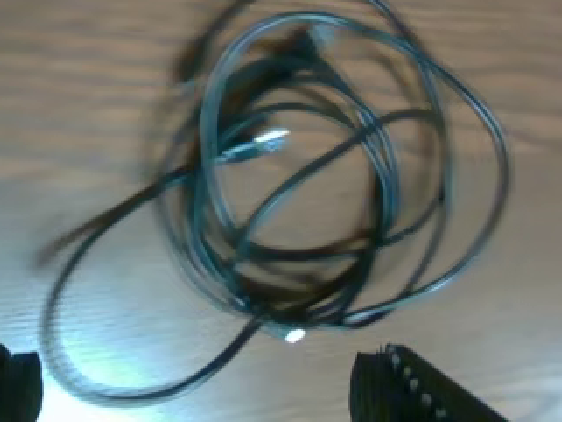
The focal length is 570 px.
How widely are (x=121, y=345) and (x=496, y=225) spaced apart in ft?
0.838

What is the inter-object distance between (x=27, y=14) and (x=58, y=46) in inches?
0.78

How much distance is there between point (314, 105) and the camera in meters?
0.321

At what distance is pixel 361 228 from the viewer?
35.0 cm

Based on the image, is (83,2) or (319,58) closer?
(83,2)

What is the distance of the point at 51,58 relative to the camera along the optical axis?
9.91 inches

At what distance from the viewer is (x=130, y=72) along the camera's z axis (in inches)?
10.64

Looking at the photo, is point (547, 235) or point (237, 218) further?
point (547, 235)

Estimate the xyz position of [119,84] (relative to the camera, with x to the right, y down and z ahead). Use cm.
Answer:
(-7.9, -6.2, 26.9)

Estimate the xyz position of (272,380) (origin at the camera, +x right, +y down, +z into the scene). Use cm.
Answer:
(-0.6, 9.8, 33.8)

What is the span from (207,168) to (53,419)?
0.491 feet

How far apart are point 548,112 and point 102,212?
0.997ft

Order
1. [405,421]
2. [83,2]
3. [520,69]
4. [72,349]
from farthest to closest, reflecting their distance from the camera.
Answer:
[520,69] > [72,349] > [83,2] > [405,421]

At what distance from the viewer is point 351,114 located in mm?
333

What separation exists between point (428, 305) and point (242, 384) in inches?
5.22

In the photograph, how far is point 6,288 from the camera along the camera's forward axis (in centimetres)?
25.9

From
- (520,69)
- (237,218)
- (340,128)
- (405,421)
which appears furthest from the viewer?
(520,69)

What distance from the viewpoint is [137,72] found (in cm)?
27.2

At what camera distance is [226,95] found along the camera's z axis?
0.965ft

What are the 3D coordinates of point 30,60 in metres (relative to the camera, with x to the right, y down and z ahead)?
(-0.116, -0.070, 0.248)

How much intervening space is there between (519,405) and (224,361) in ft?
0.776

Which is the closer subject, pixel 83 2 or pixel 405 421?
pixel 405 421

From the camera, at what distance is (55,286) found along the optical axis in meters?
0.270
